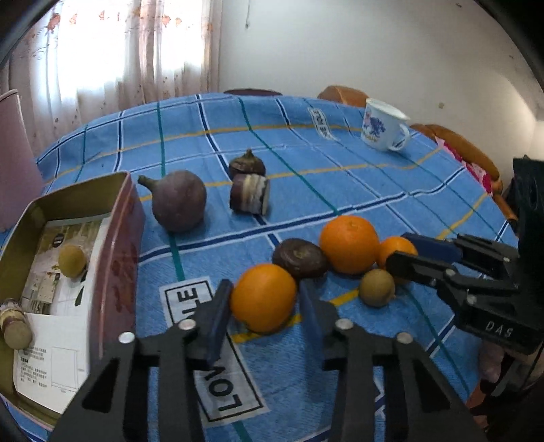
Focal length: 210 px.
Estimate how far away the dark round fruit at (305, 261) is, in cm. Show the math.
Physical size: about 3.6 cm
Opposite edges: (279, 243), (323, 274)
Apparent size = sqrt((323 - 279)^2 + (274 - 243)^2) = 54 px
Depth = focal length * physical size / apparent size = 210 * 3.6 / 54 = 14.0 cm
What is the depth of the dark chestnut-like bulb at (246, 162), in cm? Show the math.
Physical size: about 3.8 cm
Opposite edges: (228, 164), (262, 162)
Apparent size = sqrt((262 - 228)^2 + (164 - 162)^2) = 34 px
Depth = focal length * physical size / apparent size = 210 * 3.8 / 34 = 23.5 cm
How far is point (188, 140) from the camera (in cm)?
29.5
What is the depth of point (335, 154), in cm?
30.9
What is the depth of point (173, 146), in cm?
28.1
